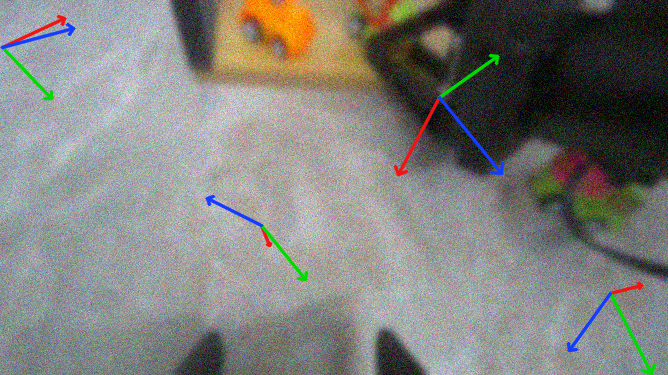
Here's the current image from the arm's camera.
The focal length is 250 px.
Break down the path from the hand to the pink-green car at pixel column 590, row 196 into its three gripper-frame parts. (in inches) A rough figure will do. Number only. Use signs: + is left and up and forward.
[-6, 1, 2]
